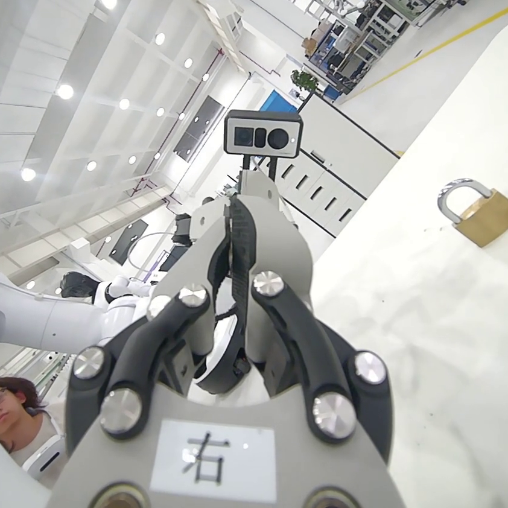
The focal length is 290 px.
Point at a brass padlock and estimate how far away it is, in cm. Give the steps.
Location: (492, 216)
Edge pixels: (459, 231), (492, 189)
Size in pixels = √((492 − 459)² + (231 − 189)²) = 53 px
Physical size ≈ 4.3 cm
Depth = focal length × physical size / size in pixels = 290 × 4.3 / 53 = 23.5 cm
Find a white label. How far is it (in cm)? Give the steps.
Location: (199, 459)
Edge pixels: (155, 455), (275, 466)
Size in pixels = √((275 − 155)² + (466 − 455)²) = 121 px
Physical size ≈ 2.2 cm
Depth = focal length × physical size / size in pixels = 290 × 2.2 / 121 = 5.3 cm
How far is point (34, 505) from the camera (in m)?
0.278
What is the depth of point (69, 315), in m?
0.490
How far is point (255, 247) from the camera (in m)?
0.101
